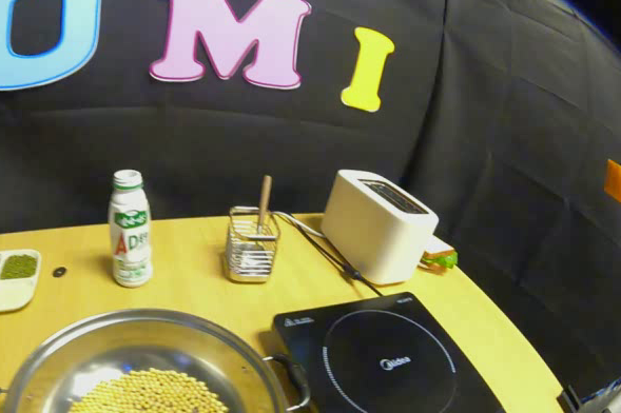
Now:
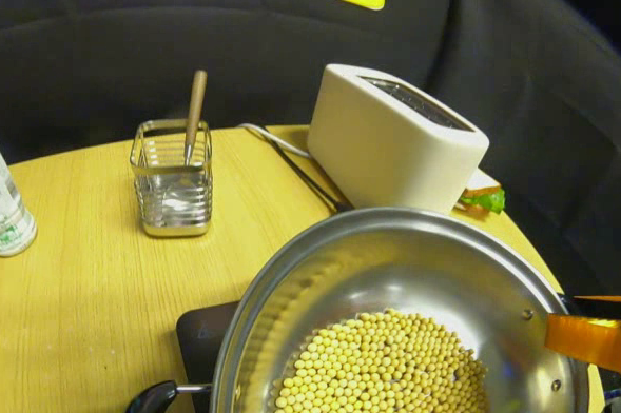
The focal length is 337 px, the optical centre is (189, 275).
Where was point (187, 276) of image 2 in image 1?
[259, 308]
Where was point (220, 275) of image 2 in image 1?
[280, 309]
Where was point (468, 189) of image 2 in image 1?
[428, 253]
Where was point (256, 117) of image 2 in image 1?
[283, 206]
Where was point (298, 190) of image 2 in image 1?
[317, 257]
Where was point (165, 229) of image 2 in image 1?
[244, 276]
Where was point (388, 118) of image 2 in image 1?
[373, 209]
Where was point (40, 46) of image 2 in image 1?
[143, 134]
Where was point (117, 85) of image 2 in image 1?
[192, 174]
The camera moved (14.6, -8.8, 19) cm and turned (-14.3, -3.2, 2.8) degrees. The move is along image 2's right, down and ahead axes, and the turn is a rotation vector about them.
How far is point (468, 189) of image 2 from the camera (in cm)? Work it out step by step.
Same point in image 1: (428, 253)
Lens distortion: too large to triangulate
Depth by eye ≈ 34.5 cm
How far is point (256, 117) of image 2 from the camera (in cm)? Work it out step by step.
Same point in image 1: (283, 206)
Lens distortion: too large to triangulate
Depth by eye ≈ 55.0 cm
